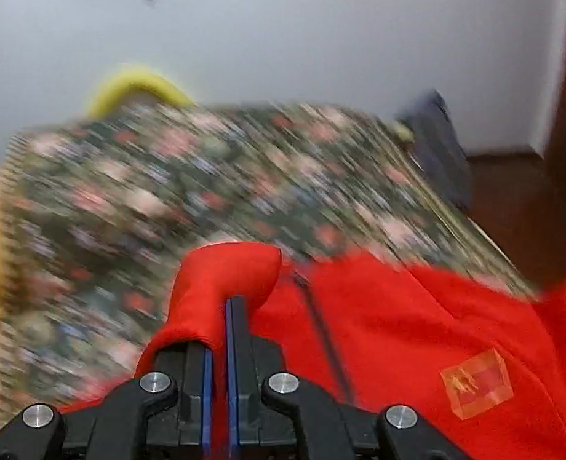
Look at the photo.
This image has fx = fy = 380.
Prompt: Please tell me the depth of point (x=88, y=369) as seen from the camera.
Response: That's 38.6 centimeters.

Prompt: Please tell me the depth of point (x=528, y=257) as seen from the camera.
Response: That's 128.1 centimeters.

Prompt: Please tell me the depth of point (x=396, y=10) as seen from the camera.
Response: That's 121.6 centimeters.

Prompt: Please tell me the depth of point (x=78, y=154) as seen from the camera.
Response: That's 47.6 centimeters.

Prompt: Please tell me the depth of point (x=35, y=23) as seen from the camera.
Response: That's 89.4 centimeters.

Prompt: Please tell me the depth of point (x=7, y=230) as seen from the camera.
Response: That's 34.3 centimeters.

